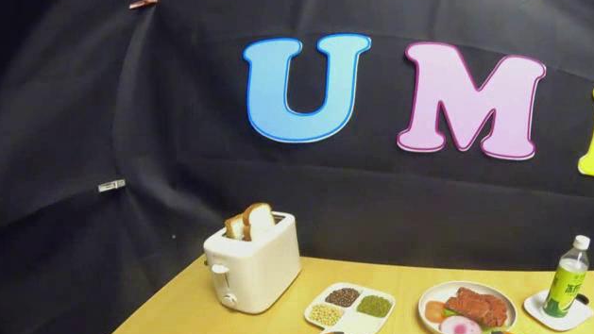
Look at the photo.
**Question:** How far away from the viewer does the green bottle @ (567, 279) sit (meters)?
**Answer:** 0.362 meters.

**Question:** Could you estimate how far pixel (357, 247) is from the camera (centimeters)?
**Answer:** 82.7 centimeters.

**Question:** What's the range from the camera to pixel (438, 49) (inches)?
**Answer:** 25.9 inches.

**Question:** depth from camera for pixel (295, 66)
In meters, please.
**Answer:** 0.785 meters.

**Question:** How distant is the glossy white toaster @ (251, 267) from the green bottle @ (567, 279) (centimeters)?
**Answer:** 60.8 centimeters.

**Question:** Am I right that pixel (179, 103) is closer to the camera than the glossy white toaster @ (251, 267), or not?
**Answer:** No.

